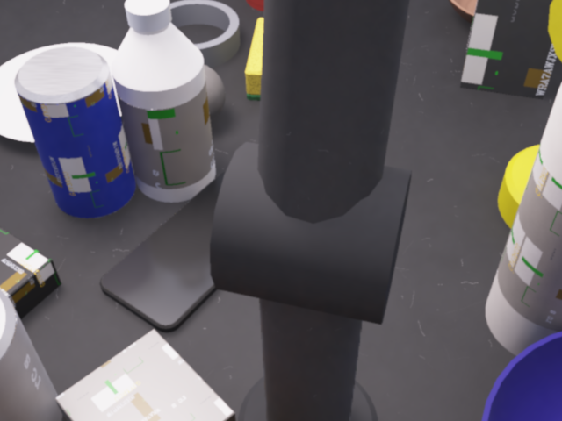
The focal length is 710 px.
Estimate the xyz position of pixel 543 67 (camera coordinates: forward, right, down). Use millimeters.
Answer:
(639, 236, -128)

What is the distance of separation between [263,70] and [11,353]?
215 millimetres

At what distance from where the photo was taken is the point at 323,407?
0.347m

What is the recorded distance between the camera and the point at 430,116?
25.54 inches

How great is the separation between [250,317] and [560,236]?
0.215 metres

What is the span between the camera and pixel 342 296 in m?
0.262

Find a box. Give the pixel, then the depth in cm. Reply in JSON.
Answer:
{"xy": [144, 399], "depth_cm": 42.4}

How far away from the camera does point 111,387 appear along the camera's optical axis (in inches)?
16.92

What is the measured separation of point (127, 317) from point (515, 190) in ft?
0.987

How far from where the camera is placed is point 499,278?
1.519 feet

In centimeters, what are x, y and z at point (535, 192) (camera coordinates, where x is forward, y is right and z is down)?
(39.6, 14.2, -1.0)

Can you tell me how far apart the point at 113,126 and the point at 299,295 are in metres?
0.298

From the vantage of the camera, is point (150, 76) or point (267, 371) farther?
point (150, 76)

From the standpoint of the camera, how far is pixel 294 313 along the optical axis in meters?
0.290

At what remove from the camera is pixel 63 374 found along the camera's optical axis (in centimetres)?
46.7

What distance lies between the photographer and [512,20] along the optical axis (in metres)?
0.616
